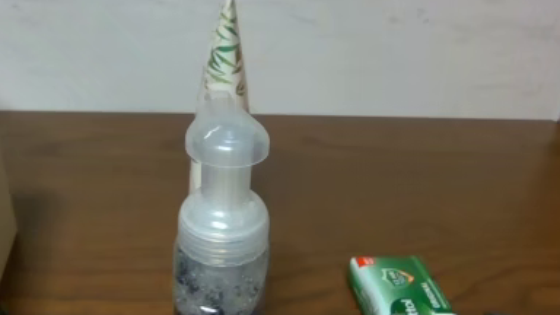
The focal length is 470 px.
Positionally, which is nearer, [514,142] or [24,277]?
[24,277]

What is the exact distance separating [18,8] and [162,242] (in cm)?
33.5

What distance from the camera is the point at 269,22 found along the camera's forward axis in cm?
57.2

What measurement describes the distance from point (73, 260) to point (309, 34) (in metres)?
0.39

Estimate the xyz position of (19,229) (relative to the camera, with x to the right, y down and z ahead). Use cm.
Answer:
(-21.4, 5.9, 36.9)

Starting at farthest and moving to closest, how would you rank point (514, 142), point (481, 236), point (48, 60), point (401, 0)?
1. point (514, 142)
2. point (401, 0)
3. point (48, 60)
4. point (481, 236)

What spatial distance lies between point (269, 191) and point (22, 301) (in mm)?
238

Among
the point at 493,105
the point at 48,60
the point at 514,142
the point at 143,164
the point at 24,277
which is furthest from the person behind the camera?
the point at 493,105

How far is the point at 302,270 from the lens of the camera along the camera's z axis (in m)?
0.37

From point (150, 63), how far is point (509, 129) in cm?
48.6

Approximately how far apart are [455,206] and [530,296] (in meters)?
0.12

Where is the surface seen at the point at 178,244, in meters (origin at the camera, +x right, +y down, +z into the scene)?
(-0.042, 0.036, 0.193)

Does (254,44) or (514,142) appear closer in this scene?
(254,44)

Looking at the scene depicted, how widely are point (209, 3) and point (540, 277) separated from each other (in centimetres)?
42.8

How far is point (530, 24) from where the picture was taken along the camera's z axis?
63.8cm

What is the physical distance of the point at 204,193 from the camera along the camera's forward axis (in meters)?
0.18

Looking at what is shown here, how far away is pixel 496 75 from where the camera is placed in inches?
26.21

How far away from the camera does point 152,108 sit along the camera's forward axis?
60.0cm

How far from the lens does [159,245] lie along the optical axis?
373mm

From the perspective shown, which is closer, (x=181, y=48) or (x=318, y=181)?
(x=318, y=181)

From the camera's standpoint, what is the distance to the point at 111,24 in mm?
536

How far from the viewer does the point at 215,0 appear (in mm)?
548

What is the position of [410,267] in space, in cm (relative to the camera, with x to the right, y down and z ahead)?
(9.2, 7.9, 34.4)
